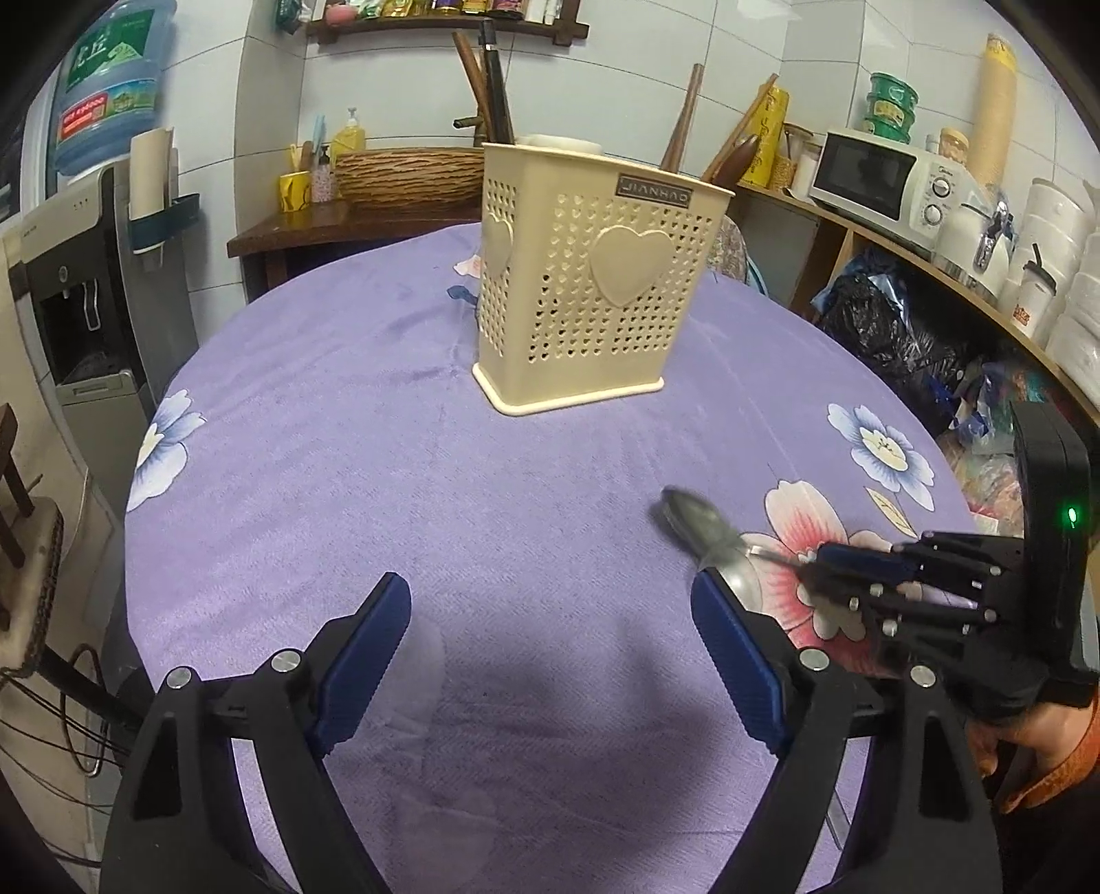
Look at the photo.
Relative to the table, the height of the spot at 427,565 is 0cm.
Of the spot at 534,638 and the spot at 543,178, the spot at 543,178 is higher.
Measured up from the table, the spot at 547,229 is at 11cm.
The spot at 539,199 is 13cm above the table.
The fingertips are 4cm off the table.
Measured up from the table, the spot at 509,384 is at 2cm.
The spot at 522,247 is 10cm above the table.
